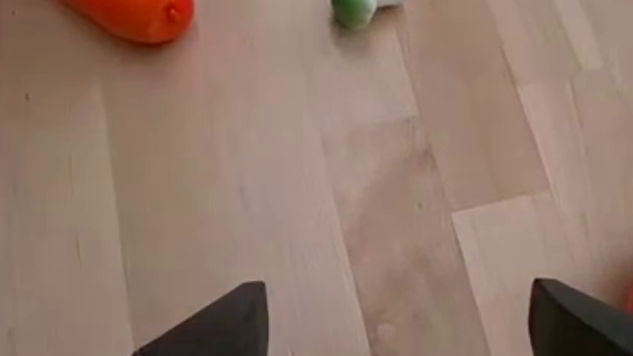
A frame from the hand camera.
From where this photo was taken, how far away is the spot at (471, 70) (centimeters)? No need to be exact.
27
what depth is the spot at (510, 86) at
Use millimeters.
268
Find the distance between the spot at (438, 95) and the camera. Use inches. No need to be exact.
11
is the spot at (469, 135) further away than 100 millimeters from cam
yes
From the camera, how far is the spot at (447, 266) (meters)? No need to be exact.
0.24
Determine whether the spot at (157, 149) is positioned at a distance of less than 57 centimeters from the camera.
yes
